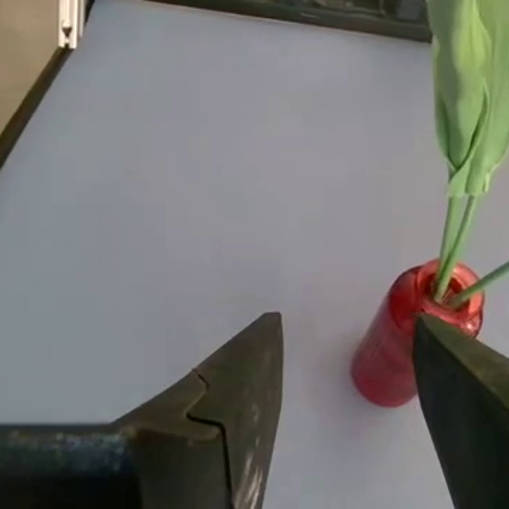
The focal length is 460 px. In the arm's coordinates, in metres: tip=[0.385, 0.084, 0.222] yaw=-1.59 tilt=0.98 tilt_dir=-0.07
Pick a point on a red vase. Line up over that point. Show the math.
Red vase: pixel (381, 362)
Where the gripper would land: (297, 489)
Gap right in the image ≈ 0.045 m
Gap up in the image ≈ 0.059 m
Image right, in the arm's axes = (cos(yaw), sin(yaw)) = (cos(-1.59), sin(-1.59)) = (-0.019, -1.000)
Image up, in the arm's axes = (-sin(yaw), cos(yaw)) = (1.000, -0.019)
Move = gap right * image right + gap up * image up = 0.045 * (-0.019, -1.000) + 0.059 * (1.000, -0.019) = (0.058, -0.046) m
Goal = tip + move = (0.385, 0.084) + (0.058, -0.046) = (0.443, 0.038) m
Distance to move = sqrt(0.058^2 + (-0.046)^2) = 0.074 m
Lined up before the move (within 0.02 m)? 0.074 >= 0.02, so no
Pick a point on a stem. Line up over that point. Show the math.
Stem: pixel (450, 249)
Where the gripper would land: (297, 489)
Gap right in the image ≈ 0.058 m
Gap up in the image ≈ 0.073 m
Image right, in the arm's axes = (cos(yaw), sin(yaw)) = (cos(-1.59), sin(-1.59)) = (-0.019, -1.000)
Image up, in the arm's axes = (-sin(yaw), cos(yaw)) = (1.000, -0.019)
Move = gap right * image right + gap up * image up = 0.058 * (-0.019, -1.000) + 0.073 * (1.000, -0.019) = (0.072, -0.059) m
Goal = tip + move = (0.385, 0.084) + (0.072, -0.059) = (0.457, 0.025) m
Distance to move = sqrt(0.072^2 + (-0.059)^2) = 0.093 m
Lined up before the move (within 0.02 m)? 0.093 >= 0.02, so no
